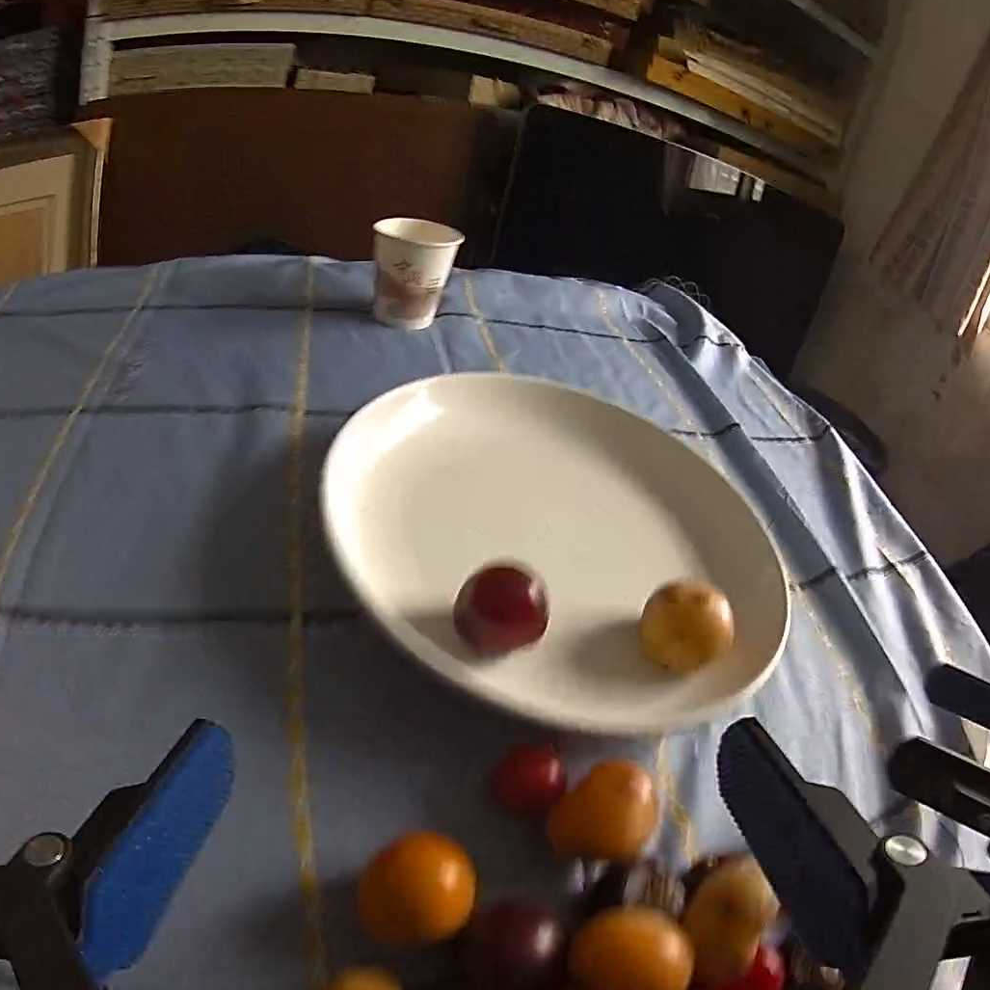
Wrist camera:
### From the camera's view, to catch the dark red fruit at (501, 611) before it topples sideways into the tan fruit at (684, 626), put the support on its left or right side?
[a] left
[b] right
b

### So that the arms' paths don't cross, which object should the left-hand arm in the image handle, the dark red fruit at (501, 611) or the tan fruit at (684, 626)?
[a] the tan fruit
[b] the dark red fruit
b

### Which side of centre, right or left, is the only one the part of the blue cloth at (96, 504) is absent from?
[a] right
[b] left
a

